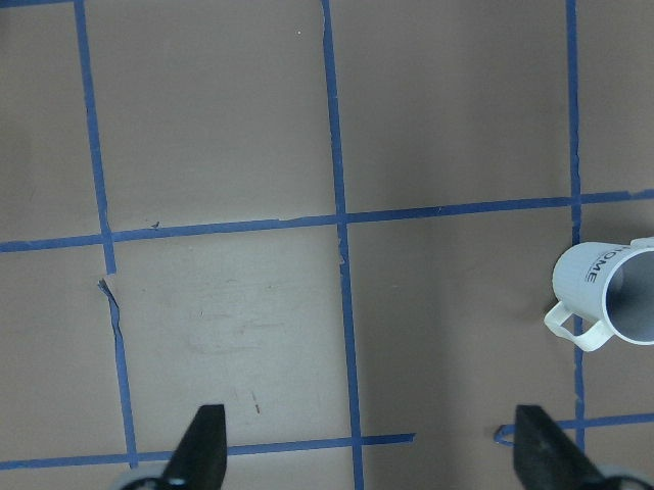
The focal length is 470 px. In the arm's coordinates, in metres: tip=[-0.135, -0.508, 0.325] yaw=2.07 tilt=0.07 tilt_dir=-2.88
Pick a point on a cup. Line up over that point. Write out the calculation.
Cup: at (603, 281)
Spot straight below the gripper: (339, 287)
Gap right in the picture ~ 0.218 m
Gap up in the picture ~ 0.014 m
Picture right, in the arm's axes = (cos(yaw), sin(yaw)) = (cos(2.07), sin(2.07)) = (-0.479, 0.878)
Picture up, in the arm's axes = (-sin(yaw), cos(yaw)) = (-0.878, -0.479)
Move = gap right * picture right + gap up * picture up = 0.218 * (-0.479, 0.878) + 0.014 * (-0.878, -0.479) = (-0.117, 0.185) m
New position = tip + move = (-0.135, -0.508) + (-0.117, 0.185) = (-0.252, -0.323) m
Length of the move = sqrt((-0.117)**2 + 0.185**2) = 0.219 m
Lined up before moving (within 0.02 m)? 0.219 >= 0.02, so no
